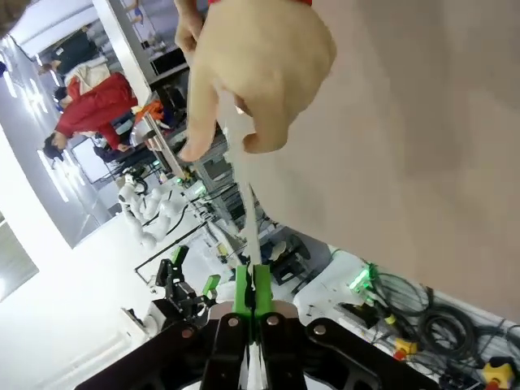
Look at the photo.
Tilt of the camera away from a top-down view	72°
